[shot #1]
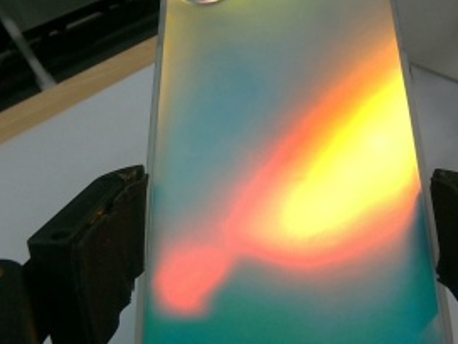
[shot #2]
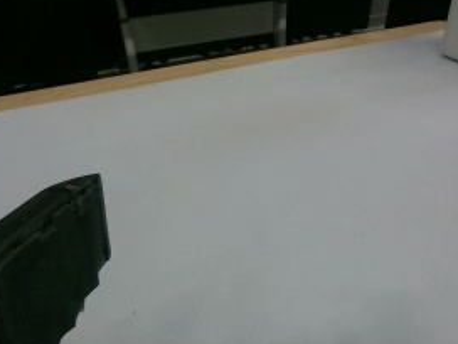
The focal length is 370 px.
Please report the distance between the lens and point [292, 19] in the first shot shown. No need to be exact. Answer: Point [292, 19] in the first shot shown lies at roughly 10 cm from the camera.
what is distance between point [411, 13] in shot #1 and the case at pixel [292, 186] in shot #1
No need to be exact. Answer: Measured in 3D, the distance from point [411, 13] in shot #1 to the case at pixel [292, 186] in shot #1 is 30 cm.
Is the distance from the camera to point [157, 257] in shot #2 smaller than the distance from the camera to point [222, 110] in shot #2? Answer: Yep
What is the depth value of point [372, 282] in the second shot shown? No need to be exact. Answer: The distance between the lens and point [372, 282] in the second shot shown is 18 cm.
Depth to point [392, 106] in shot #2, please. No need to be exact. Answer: From the lens, point [392, 106] in shot #2 is about 34 cm away.
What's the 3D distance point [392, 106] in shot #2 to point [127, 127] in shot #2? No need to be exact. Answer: Taking depth into account, point [392, 106] in shot #2 and point [127, 127] in shot #2 are 25 cm apart.
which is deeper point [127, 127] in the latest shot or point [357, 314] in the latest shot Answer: Seen from the camera, of point [127, 127] in the latest shot and point [357, 314] in the latest shot the further one is point [127, 127] in the latest shot.
